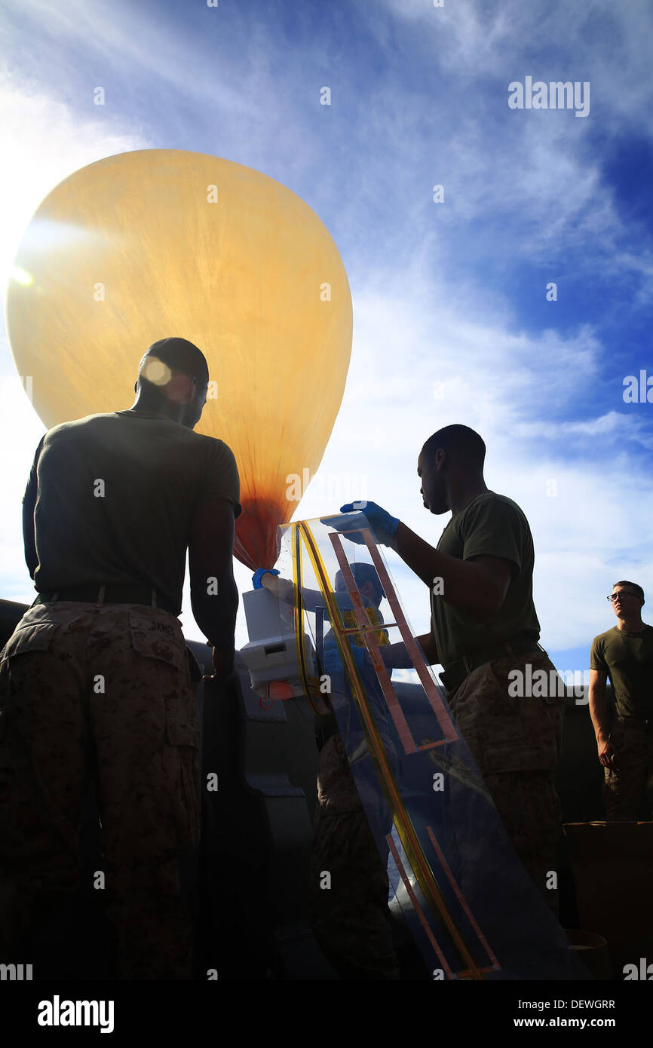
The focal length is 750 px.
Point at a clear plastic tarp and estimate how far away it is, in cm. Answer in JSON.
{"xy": [412, 765], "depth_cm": 231.0}
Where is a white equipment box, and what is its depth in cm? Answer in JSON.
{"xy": [274, 645], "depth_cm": 268.2}
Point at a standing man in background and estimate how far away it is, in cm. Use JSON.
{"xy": [484, 639], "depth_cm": 250.0}
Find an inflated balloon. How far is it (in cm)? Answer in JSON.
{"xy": [198, 293], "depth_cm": 323.2}
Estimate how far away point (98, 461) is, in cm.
225.0
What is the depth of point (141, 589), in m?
2.156
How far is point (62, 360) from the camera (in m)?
3.284
